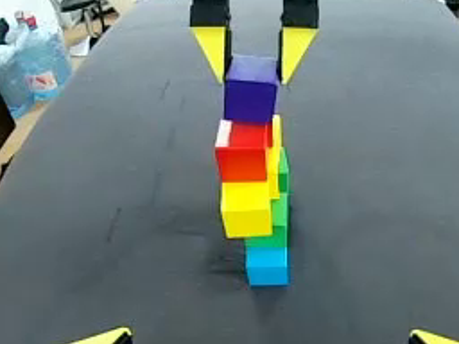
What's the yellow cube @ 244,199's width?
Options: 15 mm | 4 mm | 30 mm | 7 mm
30 mm
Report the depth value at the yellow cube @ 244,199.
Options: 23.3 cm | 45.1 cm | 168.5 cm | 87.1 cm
23.3 cm
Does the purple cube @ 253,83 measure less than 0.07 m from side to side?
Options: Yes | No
Yes
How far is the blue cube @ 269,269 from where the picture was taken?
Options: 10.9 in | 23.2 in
10.9 in
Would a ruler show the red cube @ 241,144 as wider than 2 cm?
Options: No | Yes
Yes
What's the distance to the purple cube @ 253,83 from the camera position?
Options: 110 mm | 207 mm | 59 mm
207 mm
